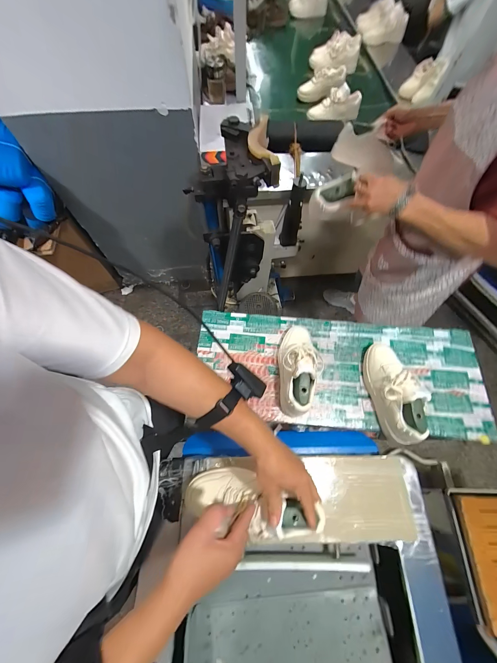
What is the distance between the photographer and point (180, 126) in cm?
90.0

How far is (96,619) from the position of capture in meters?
0.300

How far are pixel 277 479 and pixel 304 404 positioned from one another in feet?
0.762

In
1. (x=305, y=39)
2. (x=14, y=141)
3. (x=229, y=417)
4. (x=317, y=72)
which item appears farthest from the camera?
(x=305, y=39)

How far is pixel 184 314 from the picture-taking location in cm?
159.8

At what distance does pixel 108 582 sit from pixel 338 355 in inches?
26.42

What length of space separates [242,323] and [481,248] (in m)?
0.579

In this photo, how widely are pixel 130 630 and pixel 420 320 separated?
100.0 cm

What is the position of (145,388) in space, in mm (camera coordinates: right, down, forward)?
(-142, 79, 352)

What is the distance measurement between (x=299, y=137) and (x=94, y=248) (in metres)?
1.149

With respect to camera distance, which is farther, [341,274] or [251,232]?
[341,274]

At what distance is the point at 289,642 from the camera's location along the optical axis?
495 millimetres

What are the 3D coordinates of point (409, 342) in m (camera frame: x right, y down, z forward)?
(0.488, 0.034, 0.771)

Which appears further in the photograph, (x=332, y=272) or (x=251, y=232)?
(x=332, y=272)

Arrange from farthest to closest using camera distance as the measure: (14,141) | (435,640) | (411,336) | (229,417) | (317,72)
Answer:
(317,72), (14,141), (411,336), (435,640), (229,417)

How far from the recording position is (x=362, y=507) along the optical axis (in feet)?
1.795

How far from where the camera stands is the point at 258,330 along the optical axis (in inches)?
31.06

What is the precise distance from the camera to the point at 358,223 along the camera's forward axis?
0.719m

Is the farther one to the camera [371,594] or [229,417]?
[371,594]

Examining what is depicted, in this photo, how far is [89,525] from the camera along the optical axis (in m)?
0.272

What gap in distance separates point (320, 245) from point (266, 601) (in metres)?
1.327

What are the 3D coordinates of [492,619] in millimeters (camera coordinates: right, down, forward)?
(564, 666, 588)

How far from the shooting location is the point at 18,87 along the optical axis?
30.17 inches
